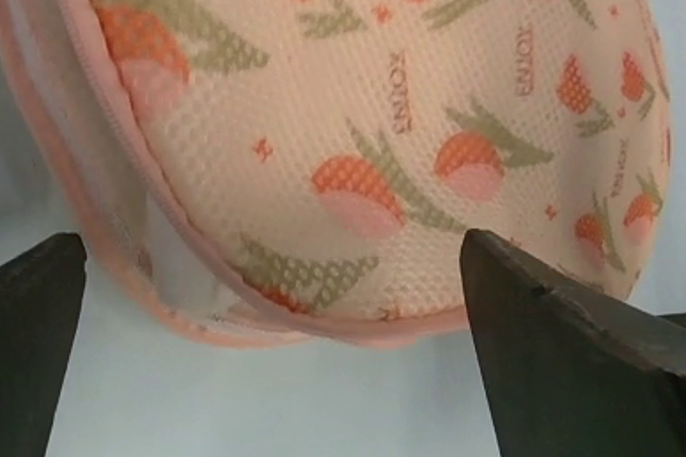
Going 7 centimetres along the direction the fingers point: short of the laundry bag near (327, 27) still? Yes or no?
no
Am I to the right of the laundry bag near (327, 27), meaning I should slide left? Yes or no?
no
